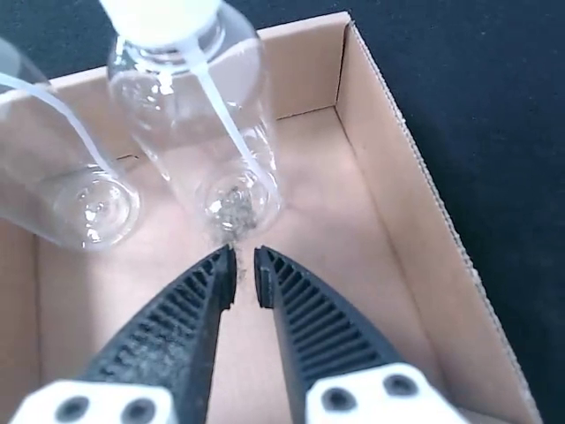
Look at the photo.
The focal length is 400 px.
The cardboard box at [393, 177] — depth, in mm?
143 mm
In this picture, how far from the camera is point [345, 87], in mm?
167 mm
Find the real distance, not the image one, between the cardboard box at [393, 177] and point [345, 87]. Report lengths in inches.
1.9 in
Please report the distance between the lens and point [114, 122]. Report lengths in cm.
16.3 cm
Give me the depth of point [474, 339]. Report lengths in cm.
11.5 cm
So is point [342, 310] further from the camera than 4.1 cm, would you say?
yes
